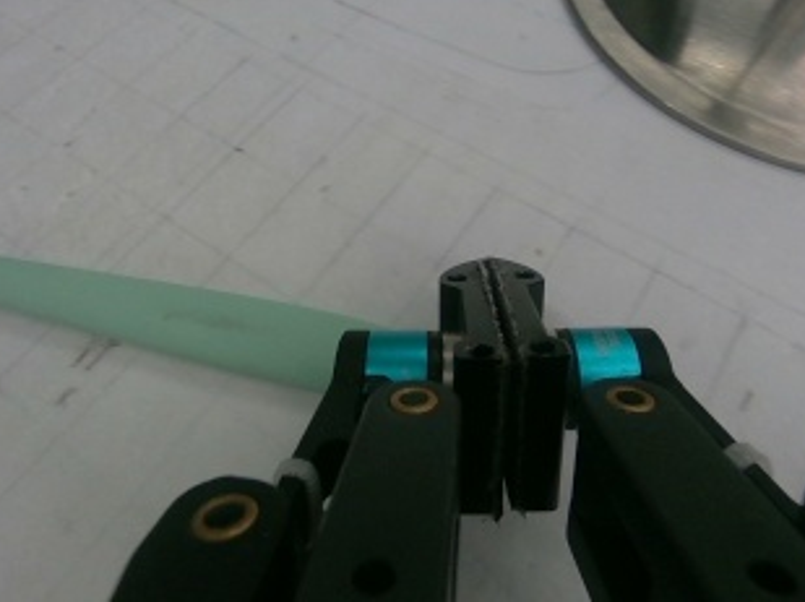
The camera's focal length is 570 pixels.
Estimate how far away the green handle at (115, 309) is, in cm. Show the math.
Actual span ≈ 1.4 cm
Endpoints: (109, 337), (123, 276)
Span in pixels = √((123 - 109)² + (337 - 276)²) = 63 px
Depth = focal length · actual span / span in pixels = 570 · 1.4 / 63 = 12.7 cm
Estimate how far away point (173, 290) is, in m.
0.120
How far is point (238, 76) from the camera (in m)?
0.148
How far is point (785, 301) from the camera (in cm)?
11.6
